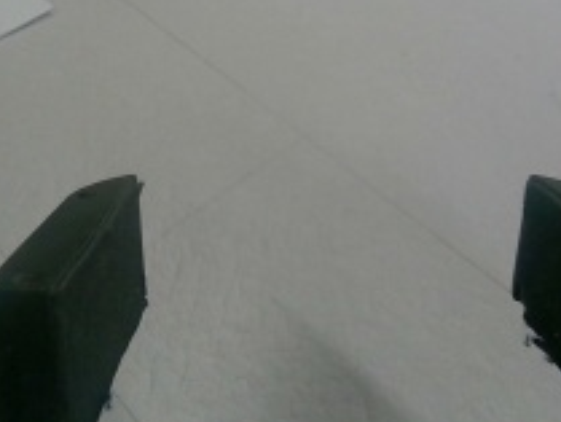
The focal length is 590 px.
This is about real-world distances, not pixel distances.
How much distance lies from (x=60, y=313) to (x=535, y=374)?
12.1cm

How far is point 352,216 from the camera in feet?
0.556

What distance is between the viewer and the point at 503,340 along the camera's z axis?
150 millimetres

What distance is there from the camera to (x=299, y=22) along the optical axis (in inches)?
8.82

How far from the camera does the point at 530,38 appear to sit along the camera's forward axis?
0.759 feet

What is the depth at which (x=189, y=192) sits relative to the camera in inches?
6.66

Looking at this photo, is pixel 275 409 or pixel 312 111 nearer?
pixel 275 409

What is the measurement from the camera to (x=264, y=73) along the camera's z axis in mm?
204

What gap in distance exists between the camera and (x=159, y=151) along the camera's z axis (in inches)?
6.99

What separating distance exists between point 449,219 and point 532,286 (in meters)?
0.077

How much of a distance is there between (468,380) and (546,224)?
0.212 ft

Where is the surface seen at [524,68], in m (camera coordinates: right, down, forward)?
(0.093, -0.054, 0.219)

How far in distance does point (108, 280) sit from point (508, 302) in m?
0.114

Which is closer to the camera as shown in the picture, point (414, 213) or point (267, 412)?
point (267, 412)

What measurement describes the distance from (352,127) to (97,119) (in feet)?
0.269

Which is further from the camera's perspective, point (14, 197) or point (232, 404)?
point (14, 197)

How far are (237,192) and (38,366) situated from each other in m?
0.107

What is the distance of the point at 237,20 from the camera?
222 millimetres

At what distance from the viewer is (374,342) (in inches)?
5.76

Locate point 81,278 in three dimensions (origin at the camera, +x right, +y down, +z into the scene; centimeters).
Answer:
(-2.4, 0.8, 7.1)

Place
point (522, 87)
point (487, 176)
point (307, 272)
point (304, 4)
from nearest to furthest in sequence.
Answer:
point (307, 272)
point (487, 176)
point (522, 87)
point (304, 4)

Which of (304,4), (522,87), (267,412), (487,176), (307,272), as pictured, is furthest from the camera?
(304,4)

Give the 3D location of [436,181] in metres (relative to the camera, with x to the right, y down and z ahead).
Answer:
(0.048, -0.009, 0.180)
